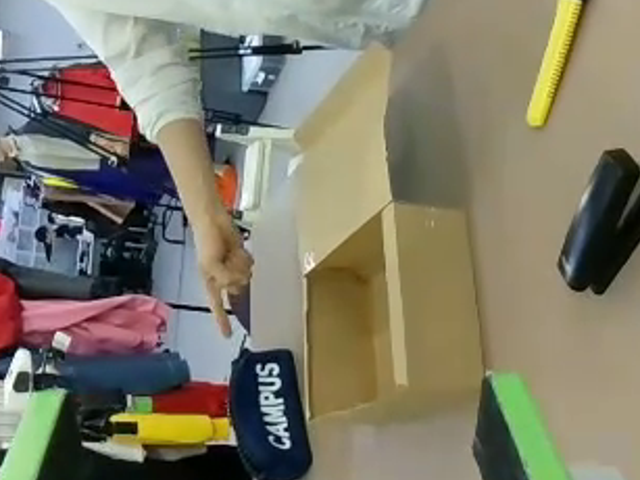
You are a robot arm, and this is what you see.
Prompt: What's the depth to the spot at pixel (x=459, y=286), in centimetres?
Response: 71.6

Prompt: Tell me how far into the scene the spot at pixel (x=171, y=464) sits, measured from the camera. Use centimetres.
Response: 218.2

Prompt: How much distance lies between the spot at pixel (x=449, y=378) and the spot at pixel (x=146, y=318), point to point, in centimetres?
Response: 186.4

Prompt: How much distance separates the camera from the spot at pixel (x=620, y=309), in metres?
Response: 0.539

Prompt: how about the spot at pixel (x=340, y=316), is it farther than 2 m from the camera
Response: no

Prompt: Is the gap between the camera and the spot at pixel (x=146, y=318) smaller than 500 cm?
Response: yes

